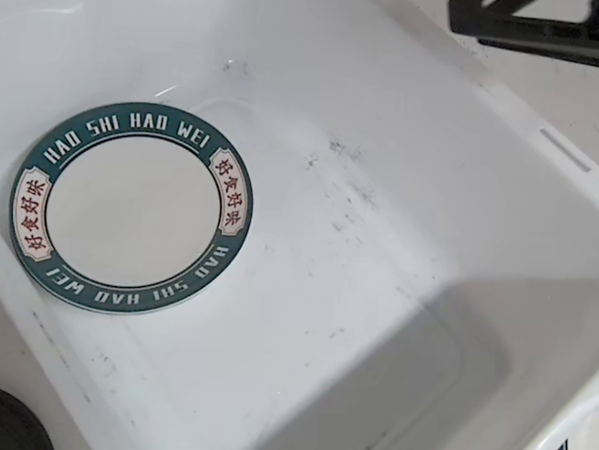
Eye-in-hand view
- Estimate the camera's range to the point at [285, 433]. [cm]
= 41.9
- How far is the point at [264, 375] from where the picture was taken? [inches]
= 17.2
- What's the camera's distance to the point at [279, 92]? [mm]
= 564
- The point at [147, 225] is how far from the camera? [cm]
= 47.4
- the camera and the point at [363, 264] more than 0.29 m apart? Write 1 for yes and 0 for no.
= 1
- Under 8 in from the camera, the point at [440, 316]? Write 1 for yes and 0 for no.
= 0
